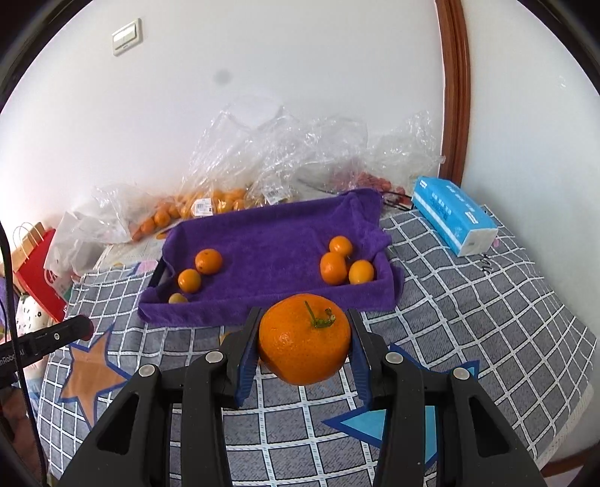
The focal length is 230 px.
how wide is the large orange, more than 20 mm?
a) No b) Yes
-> b) Yes
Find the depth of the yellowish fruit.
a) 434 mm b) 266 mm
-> b) 266 mm
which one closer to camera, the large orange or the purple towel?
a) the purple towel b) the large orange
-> b) the large orange
